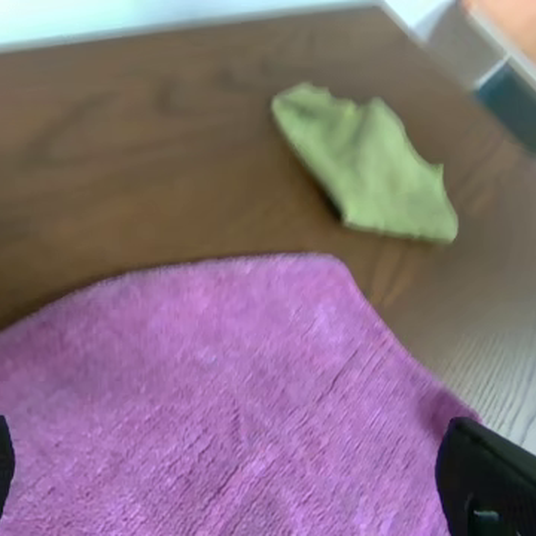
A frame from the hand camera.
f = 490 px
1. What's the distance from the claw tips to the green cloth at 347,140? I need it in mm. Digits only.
441
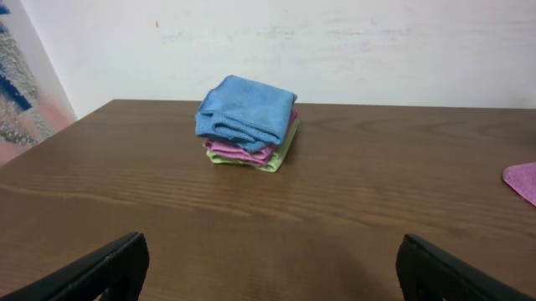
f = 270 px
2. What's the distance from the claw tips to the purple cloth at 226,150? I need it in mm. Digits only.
302
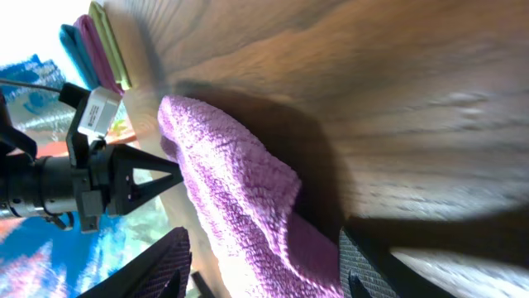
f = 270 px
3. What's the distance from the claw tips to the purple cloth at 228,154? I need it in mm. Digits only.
42
